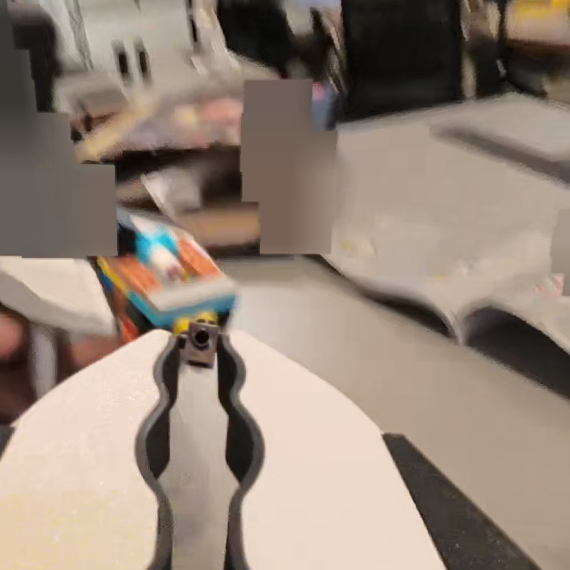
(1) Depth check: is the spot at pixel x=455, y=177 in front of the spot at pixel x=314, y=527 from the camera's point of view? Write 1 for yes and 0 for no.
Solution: 0
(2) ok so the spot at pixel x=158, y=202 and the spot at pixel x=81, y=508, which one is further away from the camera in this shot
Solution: the spot at pixel x=158, y=202
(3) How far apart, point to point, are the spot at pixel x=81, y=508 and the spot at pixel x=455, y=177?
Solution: 65.6 cm
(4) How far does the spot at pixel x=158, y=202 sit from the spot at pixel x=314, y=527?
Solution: 54.9 cm
